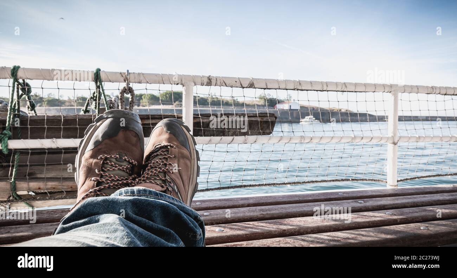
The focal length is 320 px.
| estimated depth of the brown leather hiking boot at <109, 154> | 58.8 cm |
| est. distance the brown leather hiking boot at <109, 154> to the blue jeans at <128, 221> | 27.4 cm |
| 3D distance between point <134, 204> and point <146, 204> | 1.3 cm |
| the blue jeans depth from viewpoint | 34.5 cm |
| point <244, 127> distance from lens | 87.4 cm |
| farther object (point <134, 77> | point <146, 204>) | point <134, 77> |
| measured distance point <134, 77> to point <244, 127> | 32.6 cm |
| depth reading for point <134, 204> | 37.3 cm |
